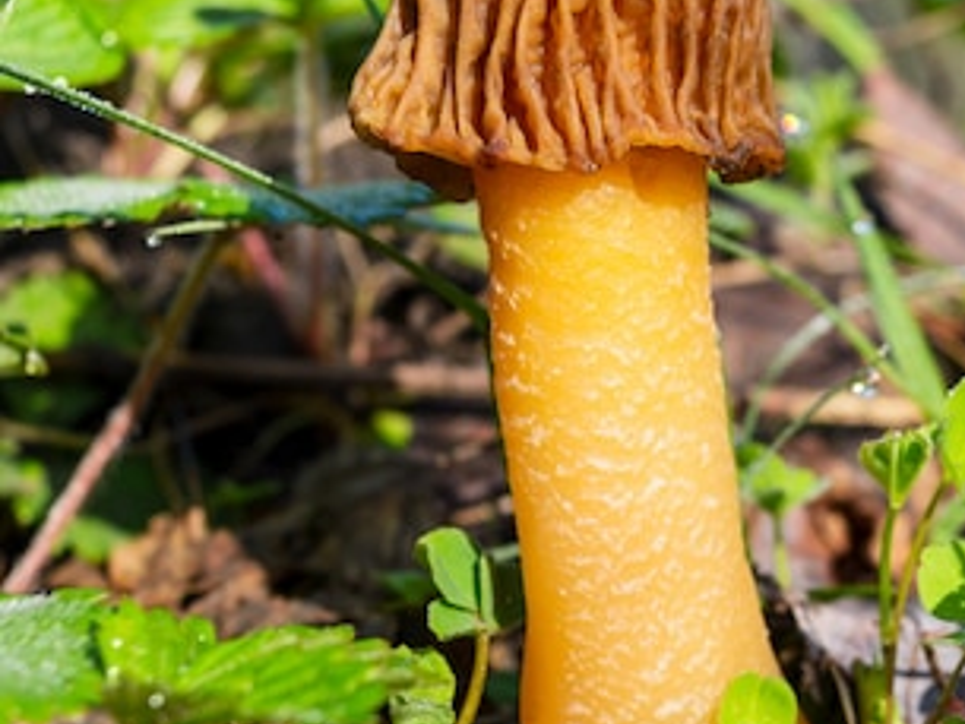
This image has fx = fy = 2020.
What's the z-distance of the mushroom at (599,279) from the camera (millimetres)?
186mm

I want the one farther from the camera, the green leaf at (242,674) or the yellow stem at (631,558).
the yellow stem

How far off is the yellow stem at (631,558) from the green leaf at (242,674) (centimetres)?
4.9cm

